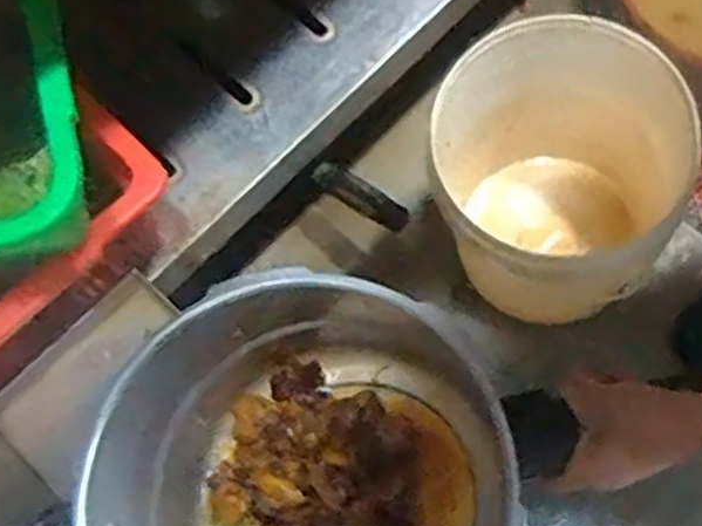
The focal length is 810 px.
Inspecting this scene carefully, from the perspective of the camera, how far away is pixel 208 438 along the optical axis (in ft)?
2.338

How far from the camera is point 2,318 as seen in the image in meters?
0.740

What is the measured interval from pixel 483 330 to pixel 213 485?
1.337ft

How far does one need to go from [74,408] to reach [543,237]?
1.965 feet

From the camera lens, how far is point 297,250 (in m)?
1.066

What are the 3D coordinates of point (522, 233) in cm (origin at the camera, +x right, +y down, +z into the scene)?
(23.1, -3.8, 106.9)

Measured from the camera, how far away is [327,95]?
933 mm

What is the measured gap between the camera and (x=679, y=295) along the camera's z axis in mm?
973

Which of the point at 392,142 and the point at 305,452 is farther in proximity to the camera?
the point at 392,142

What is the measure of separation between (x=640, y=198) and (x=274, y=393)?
0.589m

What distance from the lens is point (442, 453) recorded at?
673mm

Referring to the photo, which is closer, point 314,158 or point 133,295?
point 133,295

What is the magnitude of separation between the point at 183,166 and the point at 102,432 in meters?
0.414

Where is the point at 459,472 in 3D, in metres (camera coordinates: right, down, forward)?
(0.094, 0.179, 0.670)

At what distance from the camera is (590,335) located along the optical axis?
969mm

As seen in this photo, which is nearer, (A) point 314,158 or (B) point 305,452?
(B) point 305,452

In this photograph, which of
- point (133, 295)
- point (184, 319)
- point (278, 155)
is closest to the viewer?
point (184, 319)

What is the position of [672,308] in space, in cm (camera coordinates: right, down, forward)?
(40.4, 5.6, 97.0)

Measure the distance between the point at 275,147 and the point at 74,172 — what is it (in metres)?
0.316

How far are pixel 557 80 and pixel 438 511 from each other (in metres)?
0.498

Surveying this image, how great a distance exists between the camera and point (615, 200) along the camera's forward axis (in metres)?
1.050

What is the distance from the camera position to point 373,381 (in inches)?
27.94

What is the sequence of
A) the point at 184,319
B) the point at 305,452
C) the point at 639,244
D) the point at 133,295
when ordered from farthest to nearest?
the point at 133,295
the point at 639,244
the point at 305,452
the point at 184,319
